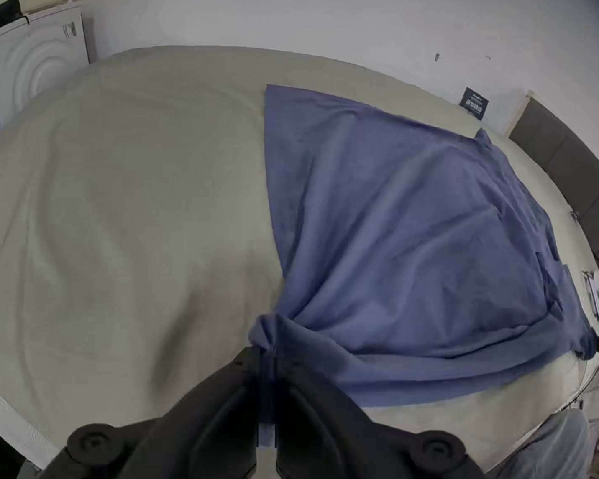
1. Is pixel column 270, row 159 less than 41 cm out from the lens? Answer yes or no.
Yes.
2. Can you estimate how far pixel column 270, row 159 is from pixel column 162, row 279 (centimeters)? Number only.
15.6
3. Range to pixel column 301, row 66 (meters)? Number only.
0.545
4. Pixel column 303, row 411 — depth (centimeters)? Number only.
6.4
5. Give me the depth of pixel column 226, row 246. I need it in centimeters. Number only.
16.6
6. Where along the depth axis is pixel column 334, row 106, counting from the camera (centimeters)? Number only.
32.7
